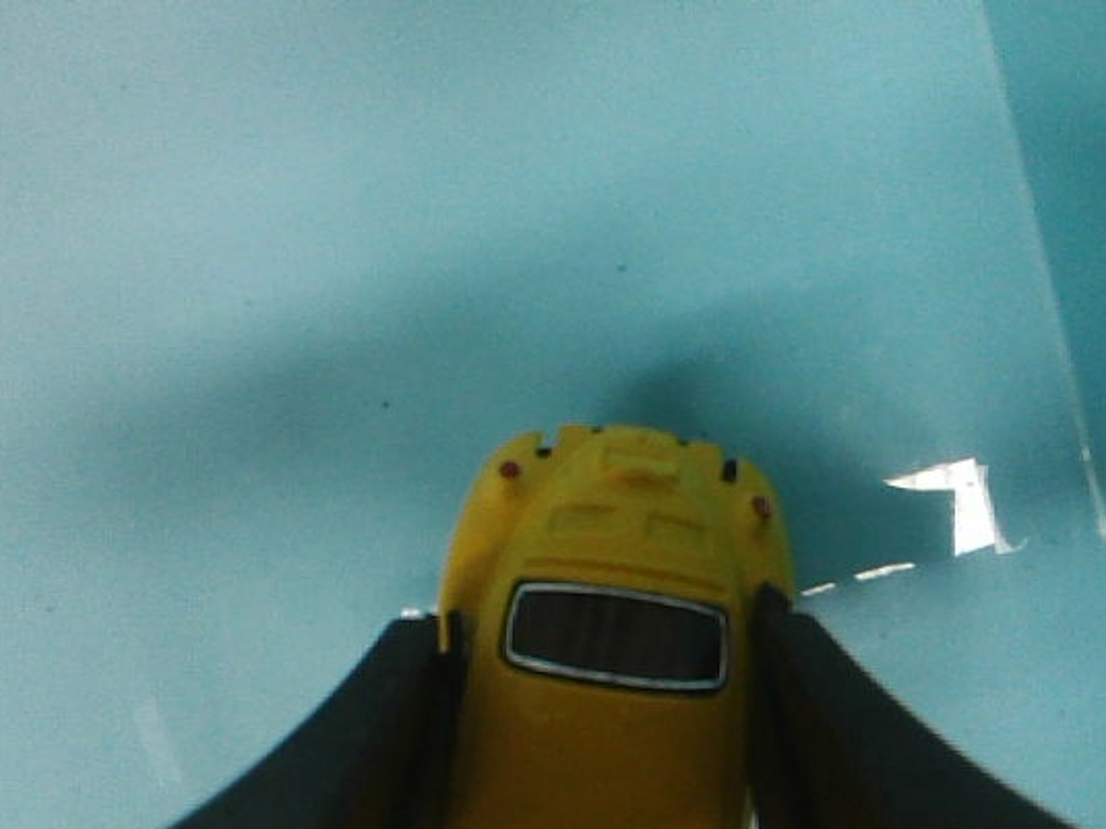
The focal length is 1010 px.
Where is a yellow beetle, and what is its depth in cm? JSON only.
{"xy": [612, 553], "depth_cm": 11.7}
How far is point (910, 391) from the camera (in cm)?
16.3
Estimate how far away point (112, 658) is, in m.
0.181
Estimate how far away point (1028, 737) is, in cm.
17.0
